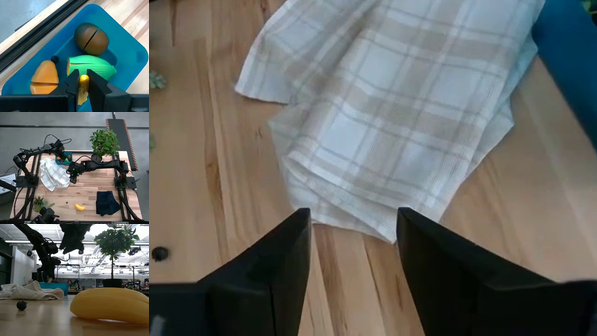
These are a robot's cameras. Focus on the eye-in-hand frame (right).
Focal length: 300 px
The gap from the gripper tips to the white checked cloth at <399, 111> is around 7.5 inches.
